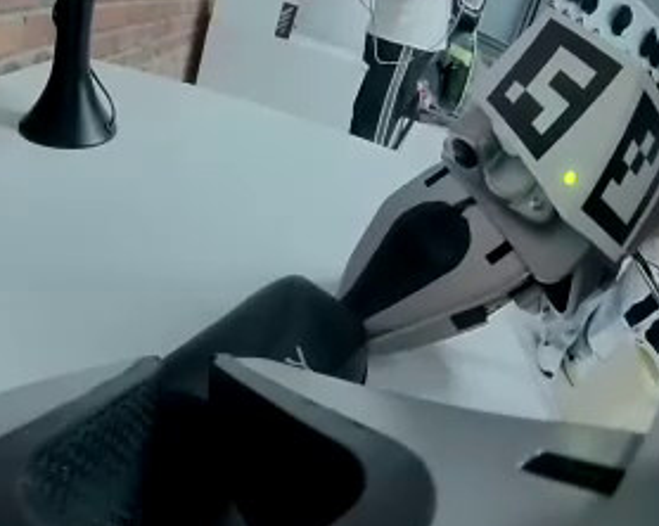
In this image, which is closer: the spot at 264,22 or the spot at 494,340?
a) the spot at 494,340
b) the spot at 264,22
a
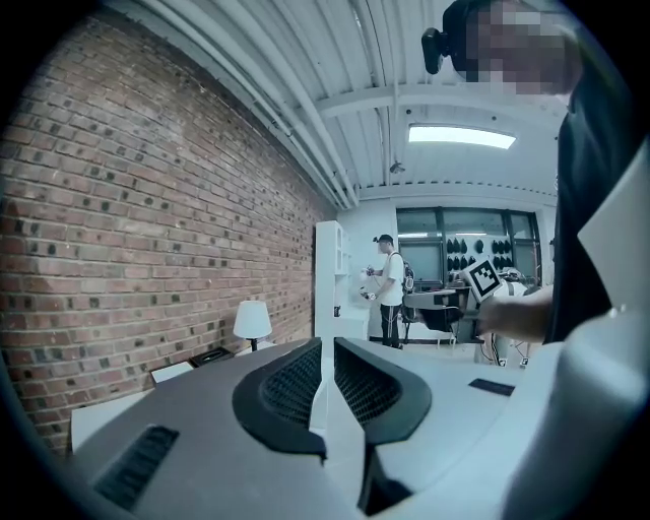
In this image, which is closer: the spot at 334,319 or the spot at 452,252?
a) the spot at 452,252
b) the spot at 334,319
b
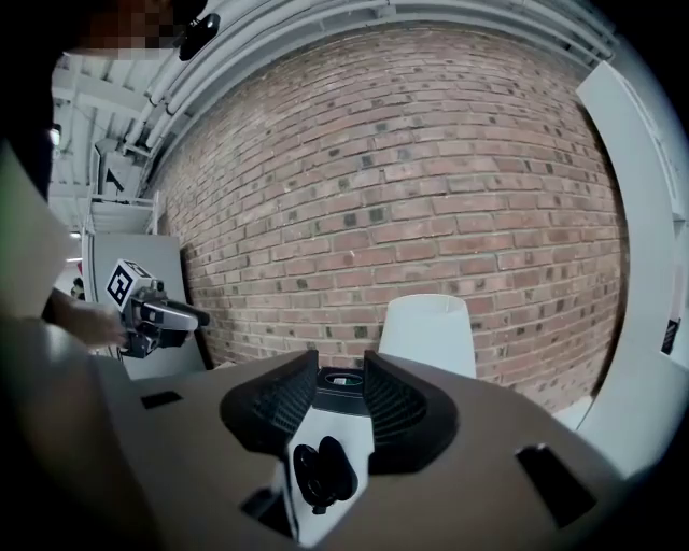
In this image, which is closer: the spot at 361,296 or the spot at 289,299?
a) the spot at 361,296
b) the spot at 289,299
a
